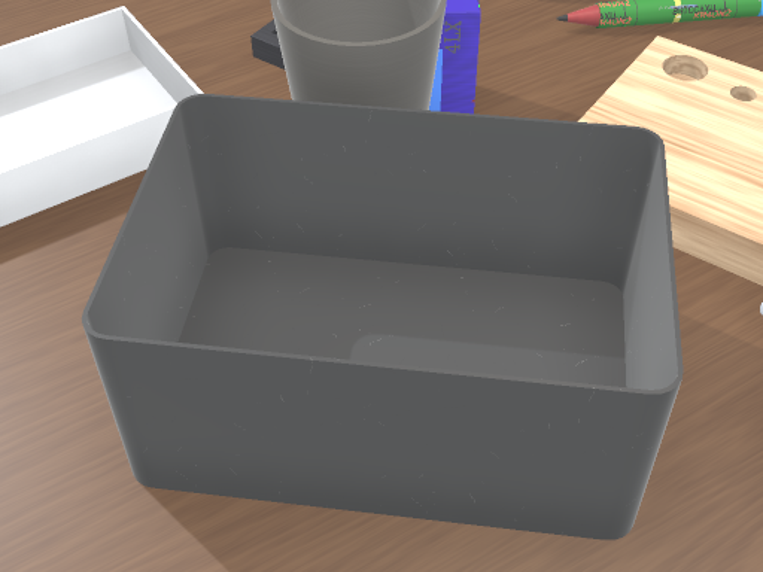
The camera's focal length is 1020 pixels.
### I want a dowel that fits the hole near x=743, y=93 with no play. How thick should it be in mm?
Roughly 14 millimetres

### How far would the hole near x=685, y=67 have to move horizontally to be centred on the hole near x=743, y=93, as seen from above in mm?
Roughly 36 millimetres

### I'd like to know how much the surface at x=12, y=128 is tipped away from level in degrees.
Roughly 0 degrees

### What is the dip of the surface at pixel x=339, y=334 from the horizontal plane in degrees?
Roughly 0 degrees

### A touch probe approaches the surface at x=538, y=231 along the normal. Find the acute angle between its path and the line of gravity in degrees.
Roughly 90 degrees

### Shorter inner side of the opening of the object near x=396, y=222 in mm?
Roughly 138 millimetres

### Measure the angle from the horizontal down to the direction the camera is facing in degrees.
Roughly 47 degrees

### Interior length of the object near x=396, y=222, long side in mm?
Roughly 204 millimetres

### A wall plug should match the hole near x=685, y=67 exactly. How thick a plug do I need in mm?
Roughly 26 millimetres

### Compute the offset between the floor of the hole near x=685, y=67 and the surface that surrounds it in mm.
Roughly 13 millimetres

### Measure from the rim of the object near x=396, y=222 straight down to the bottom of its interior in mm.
Roughly 93 millimetres

